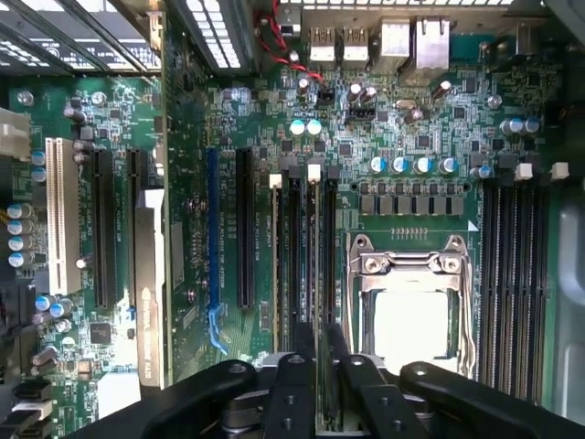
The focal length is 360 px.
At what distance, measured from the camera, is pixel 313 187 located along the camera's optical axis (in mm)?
201

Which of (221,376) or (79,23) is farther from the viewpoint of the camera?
(79,23)

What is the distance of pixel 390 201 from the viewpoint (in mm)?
205

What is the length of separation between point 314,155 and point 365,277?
76 millimetres

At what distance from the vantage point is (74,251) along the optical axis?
201 millimetres

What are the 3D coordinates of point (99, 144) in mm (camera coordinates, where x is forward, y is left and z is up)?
(207, 111, 46)

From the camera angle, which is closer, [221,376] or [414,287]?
[221,376]

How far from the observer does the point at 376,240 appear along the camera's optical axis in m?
0.21

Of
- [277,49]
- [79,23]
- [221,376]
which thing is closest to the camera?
[221,376]

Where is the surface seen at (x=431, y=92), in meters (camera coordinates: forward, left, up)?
(0.206, -0.081, 0.075)

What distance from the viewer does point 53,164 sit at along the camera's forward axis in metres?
0.19

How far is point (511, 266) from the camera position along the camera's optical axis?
0.21 metres

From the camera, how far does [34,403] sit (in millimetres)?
208

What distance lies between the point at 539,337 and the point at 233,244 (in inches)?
7.51

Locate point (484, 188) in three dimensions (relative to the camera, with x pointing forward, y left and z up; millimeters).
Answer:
(209, -113, 20)

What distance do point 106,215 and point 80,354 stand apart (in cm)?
8.6

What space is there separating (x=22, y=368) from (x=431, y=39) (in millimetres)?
282

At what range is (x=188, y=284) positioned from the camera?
164mm

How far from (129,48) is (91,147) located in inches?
2.47

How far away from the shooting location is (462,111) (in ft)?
0.68

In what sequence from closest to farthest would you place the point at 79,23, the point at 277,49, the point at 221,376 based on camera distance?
the point at 221,376
the point at 79,23
the point at 277,49

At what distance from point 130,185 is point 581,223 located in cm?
25.7

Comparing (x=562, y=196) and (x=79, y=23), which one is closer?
(x=79, y=23)
